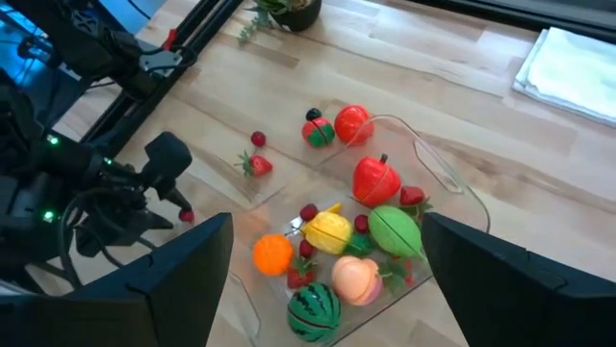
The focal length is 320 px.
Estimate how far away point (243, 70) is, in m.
0.567
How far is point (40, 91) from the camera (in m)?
1.783
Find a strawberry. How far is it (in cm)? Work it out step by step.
Pixel: (300, 273)
Edge pixels: (287, 272), (315, 272)
Apparent size = 315 − 287 = 28 px
True size ≈ 3.5 cm
Depth = focal length × true size ÷ apparent size = 320 × 3.5 ÷ 28 = 40.0 cm
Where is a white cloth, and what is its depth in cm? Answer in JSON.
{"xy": [565, 76], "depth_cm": 41.7}
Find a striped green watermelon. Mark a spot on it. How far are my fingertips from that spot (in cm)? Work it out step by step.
Where the fingertips would meet: at (336, 226), depth ≈ 10.9 cm
Striped green watermelon: at (313, 312), depth ≈ 33.0 cm
Forward = object depth − fingertip depth = 33.0 − 10.9 = 22.1 cm
Right of the fingertips ≈ -0.3 cm
Down from the fingertips ≈ 12.8 cm
Distance = √(forward² + right² + down²) = √(22.1² + (-0.3)² + 12.8²) = 25.5 cm
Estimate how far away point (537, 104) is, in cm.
42.1
